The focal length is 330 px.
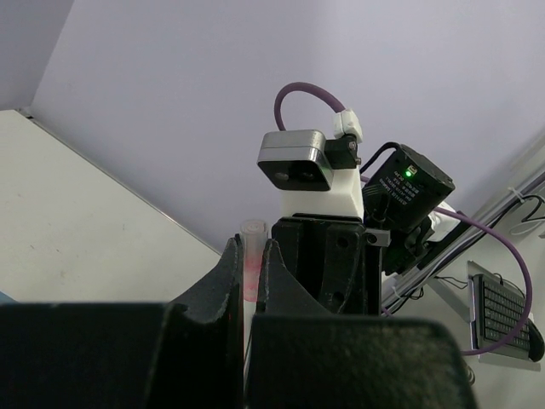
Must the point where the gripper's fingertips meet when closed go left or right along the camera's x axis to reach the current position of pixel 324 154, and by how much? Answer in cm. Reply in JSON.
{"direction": "right", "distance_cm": 4.0}

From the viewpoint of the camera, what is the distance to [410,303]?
879 mm

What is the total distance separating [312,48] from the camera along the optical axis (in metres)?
0.702

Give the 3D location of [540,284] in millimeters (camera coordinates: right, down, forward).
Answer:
(676, 194, 828)

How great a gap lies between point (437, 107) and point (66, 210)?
783mm

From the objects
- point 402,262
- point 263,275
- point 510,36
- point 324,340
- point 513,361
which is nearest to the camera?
point 324,340

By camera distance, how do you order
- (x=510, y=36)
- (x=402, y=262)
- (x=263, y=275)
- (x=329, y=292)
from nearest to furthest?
(x=263, y=275) → (x=329, y=292) → (x=402, y=262) → (x=510, y=36)

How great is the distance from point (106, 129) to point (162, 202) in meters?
0.222

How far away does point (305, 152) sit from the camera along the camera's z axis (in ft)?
0.667

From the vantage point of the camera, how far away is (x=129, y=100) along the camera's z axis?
2.553ft

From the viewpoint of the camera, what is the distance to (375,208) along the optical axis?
10.66 inches

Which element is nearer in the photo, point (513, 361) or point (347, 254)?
point (347, 254)

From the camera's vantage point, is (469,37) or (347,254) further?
(469,37)

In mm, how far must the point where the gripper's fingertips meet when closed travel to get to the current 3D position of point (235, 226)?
727

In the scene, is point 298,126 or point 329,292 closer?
point 329,292

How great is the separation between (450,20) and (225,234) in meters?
0.693

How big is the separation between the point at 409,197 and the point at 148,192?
735 mm

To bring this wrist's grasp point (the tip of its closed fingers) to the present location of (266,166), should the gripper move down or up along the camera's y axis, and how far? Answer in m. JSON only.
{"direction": "up", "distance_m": 0.044}

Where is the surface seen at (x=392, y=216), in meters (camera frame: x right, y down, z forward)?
(0.098, 0.007, 0.269)

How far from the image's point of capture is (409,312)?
0.887 meters

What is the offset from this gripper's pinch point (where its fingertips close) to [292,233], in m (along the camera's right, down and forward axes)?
(0.020, 0.000, 0.070)

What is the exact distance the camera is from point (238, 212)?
0.855 m

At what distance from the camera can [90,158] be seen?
2.748 ft

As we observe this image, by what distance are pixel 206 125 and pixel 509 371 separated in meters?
1.026

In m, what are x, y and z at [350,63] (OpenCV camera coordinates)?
(0.168, -0.305, 0.705)

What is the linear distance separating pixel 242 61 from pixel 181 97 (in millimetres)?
162

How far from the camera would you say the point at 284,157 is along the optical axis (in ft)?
0.683
